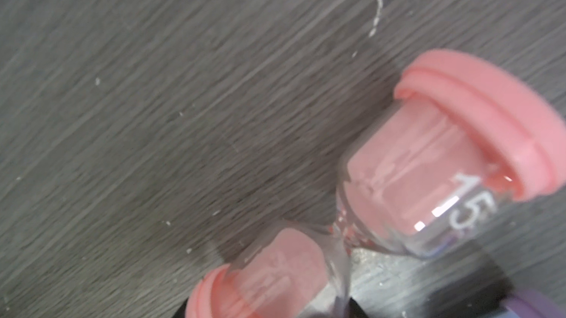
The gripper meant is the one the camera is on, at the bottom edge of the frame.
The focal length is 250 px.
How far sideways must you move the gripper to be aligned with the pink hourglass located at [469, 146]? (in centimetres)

Right: 4.7 centimetres.

